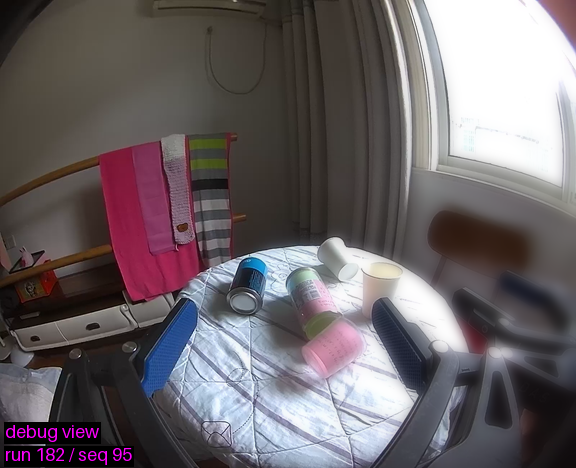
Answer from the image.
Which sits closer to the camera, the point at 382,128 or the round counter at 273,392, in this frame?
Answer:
The round counter at 273,392
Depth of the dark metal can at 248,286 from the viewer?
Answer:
About 37.1 cm
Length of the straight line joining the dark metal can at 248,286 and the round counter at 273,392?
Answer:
About 18.6 cm
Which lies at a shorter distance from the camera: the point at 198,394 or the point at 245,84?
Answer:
The point at 198,394
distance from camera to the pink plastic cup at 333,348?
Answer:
About 24.3 cm
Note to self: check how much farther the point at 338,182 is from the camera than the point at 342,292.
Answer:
About 73.3 cm
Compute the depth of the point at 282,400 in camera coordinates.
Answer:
About 22.1 cm
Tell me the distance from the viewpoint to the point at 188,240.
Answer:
About 107.4 cm
